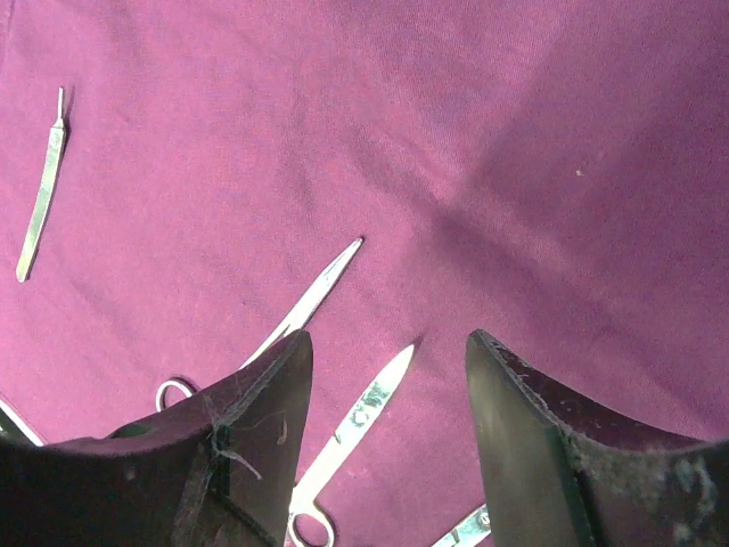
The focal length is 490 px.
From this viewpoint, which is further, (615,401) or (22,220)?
(22,220)

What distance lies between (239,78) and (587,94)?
136 mm

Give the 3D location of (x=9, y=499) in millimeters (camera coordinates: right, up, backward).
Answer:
(-27, -17, -39)

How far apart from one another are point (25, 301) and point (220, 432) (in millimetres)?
298

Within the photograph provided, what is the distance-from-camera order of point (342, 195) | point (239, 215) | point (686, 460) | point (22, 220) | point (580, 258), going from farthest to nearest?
point (22, 220)
point (239, 215)
point (342, 195)
point (580, 258)
point (686, 460)

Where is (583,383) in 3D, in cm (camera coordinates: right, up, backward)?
(7.9, -4.0, -17.3)

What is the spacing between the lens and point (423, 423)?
0.205 meters

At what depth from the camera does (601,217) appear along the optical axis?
158 mm

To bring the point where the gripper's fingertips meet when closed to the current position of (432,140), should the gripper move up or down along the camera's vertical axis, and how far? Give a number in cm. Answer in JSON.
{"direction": "up", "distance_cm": 6.8}

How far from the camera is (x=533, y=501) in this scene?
78 mm

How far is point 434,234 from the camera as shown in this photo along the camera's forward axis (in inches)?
7.30

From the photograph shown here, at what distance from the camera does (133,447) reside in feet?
0.203

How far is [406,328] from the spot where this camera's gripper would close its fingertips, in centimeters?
5.1

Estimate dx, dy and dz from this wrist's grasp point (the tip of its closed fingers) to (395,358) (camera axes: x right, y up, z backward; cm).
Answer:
(0.6, -1.5, -5.5)

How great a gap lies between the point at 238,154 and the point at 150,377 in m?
0.138

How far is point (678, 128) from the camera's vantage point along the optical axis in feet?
0.472

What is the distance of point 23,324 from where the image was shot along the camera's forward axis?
0.315 m

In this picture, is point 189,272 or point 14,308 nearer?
point 189,272

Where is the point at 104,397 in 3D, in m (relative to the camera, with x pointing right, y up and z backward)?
(-0.153, -0.073, -0.296)

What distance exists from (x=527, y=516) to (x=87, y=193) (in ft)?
0.866

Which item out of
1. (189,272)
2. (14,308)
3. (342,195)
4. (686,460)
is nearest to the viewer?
(686,460)

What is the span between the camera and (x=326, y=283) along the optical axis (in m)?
0.211

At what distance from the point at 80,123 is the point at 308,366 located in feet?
0.647

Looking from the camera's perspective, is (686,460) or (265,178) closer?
(686,460)

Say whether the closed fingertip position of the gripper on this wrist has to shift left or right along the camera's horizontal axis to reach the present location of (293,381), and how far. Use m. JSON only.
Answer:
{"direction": "left", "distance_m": 0.025}

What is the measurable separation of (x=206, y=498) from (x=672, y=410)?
158mm

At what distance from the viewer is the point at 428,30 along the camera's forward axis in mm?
170
